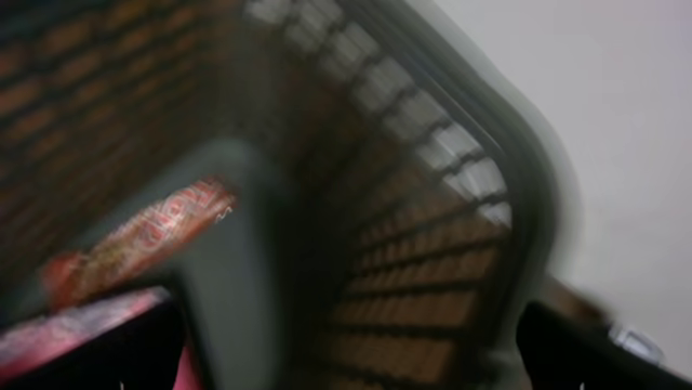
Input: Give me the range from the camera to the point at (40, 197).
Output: 0.240 meters
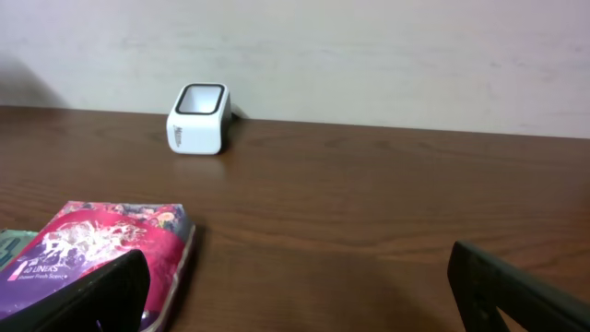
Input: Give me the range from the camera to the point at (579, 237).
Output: 0.340 meters
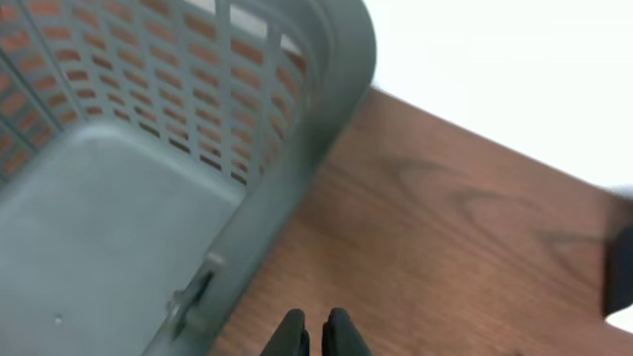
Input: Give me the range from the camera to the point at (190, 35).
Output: 0.260 meters
